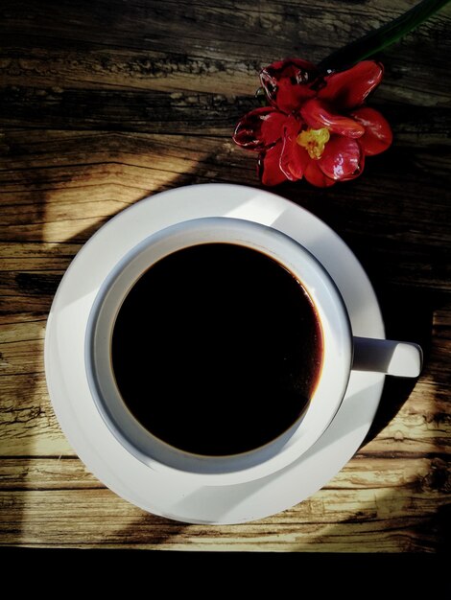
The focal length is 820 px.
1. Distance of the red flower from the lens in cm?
about 33.0 cm
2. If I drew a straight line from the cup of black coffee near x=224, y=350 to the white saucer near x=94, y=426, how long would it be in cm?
about 6.5 cm
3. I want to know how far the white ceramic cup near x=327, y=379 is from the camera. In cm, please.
about 32.0 cm
